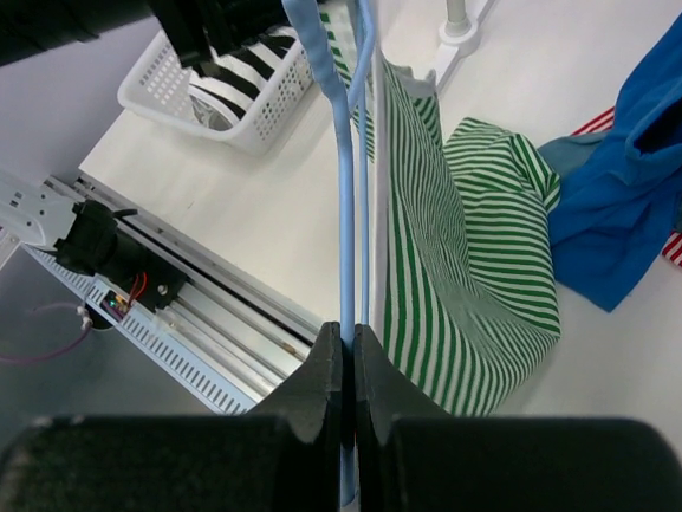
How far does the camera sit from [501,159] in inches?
19.99

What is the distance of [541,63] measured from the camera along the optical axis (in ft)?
2.012

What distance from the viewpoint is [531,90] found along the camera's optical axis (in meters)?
0.602

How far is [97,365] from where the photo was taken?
657 mm

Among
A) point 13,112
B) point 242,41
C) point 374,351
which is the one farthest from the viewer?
point 13,112

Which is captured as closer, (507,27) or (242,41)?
(242,41)

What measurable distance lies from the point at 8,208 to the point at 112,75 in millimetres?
471

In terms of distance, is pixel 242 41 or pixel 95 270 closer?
pixel 242 41

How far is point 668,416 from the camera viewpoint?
41.7 cm

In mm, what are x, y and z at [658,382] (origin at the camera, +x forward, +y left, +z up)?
(430, -307, -122)

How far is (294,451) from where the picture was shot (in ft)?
0.133

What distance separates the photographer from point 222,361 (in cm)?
59.3

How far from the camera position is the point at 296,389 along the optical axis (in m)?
0.088

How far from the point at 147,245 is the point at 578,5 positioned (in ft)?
2.324

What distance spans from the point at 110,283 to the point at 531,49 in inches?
27.33

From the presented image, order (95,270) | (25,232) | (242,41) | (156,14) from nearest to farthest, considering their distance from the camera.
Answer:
(156,14) < (242,41) < (25,232) < (95,270)

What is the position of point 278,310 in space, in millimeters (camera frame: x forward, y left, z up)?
(600, 81, -70)

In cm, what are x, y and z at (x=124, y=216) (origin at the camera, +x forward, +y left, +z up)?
(75.0, 34.6, 6.2)

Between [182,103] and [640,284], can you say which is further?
[182,103]

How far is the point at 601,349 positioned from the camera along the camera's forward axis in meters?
0.457

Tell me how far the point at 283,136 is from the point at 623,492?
715 mm

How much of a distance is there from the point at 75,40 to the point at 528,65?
1.878 feet

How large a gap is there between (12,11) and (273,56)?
1.672 ft
